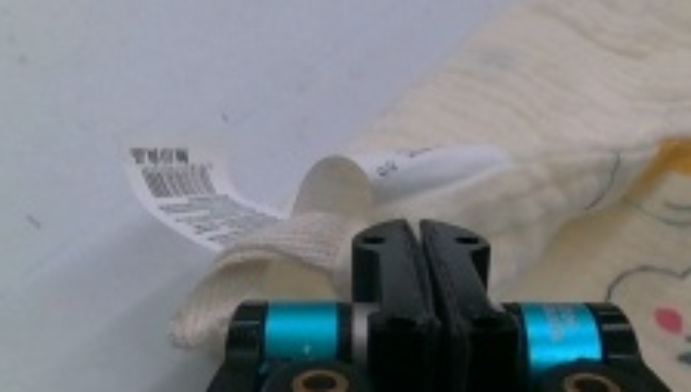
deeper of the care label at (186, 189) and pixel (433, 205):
care label at (186, 189)
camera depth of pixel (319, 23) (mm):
255
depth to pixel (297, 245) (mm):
137
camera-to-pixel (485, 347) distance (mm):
79
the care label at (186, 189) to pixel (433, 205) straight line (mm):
74
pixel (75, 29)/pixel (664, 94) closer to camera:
pixel (664, 94)
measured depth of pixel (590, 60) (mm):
205
